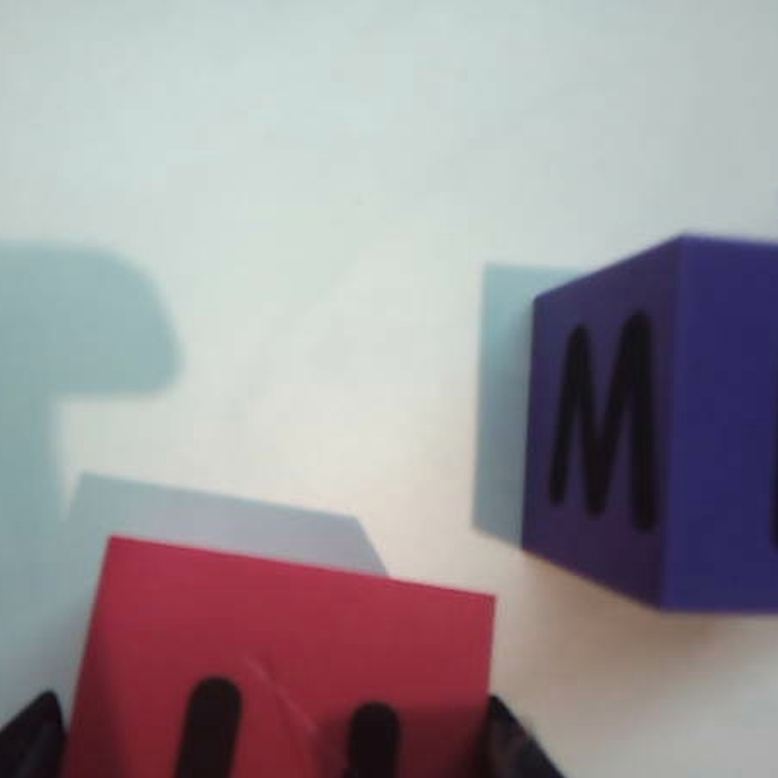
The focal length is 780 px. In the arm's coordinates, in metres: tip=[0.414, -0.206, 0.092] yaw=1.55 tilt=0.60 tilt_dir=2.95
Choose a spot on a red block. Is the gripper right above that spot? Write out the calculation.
Red block: pixel (317, 643)
Going straight down, the gripper lands at: (268, 721)
Offset right in the picture ~ 0.006 m
Offset up in the picture ~ 0.009 m
Picture right, in the arm's axes = (cos(yaw), sin(yaw)) = (cos(1.55), sin(1.55)) = (0.021, 1.000)
Picture up, in the arm's axes = (-sin(yaw), cos(yaw)) = (-1.000, 0.021)
Move = offset right * picture right + offset up * picture up = 0.006 * (0.021, 1.000) + 0.009 * (-1.000, 0.021) = (-0.009, 0.006) m
Goal = tip + move = (0.414, -0.206) + (-0.009, 0.006) = (0.405, -0.200) m
Length of the move = sqrt((-0.009)**2 + 0.006**2) = 0.011 m
Lined up (within 0.02 m)? 0.011 < 0.02, so yes
